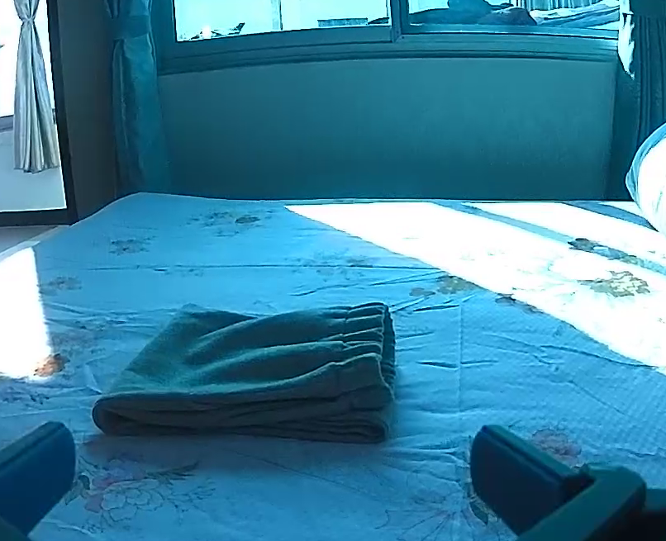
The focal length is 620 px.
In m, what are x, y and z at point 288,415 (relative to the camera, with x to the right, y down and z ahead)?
(-0.041, 0.139, 0.576)

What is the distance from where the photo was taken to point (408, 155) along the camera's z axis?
197.1 cm

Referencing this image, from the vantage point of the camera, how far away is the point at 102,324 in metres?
0.867

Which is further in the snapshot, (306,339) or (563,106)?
(563,106)

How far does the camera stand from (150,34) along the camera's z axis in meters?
1.958

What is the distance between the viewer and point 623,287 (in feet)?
2.998

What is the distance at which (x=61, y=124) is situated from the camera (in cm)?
214.7

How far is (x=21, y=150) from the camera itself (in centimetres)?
365.6

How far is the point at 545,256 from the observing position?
107.0 cm

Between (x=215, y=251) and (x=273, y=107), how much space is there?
37.18 inches

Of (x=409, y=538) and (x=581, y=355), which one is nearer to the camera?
(x=409, y=538)

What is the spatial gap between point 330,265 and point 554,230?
0.508 meters

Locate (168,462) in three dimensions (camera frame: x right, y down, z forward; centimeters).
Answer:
(-14.9, 17.6, 53.1)

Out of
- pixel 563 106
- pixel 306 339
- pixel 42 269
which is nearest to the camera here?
pixel 306 339

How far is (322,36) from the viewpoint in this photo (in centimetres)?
196.8

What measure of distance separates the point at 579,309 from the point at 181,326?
54.9cm

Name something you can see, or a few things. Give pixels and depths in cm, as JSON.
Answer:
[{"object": "bed", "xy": [578, 385], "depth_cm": 63.8}, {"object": "pants", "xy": [256, 373], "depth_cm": 62.8}]

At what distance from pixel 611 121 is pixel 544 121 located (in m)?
0.236
